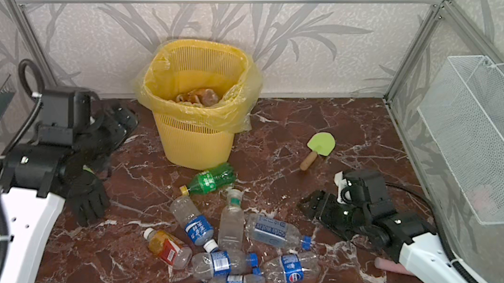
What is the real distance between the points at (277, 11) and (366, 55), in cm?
35.9
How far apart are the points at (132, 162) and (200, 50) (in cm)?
39.6
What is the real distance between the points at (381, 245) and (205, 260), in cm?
39.8
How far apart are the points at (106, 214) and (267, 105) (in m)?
0.639
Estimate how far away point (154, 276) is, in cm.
85.0
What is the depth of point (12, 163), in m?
0.443
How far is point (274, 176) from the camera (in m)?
1.038
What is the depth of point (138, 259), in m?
0.876
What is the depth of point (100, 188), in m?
1.000
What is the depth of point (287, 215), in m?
0.955
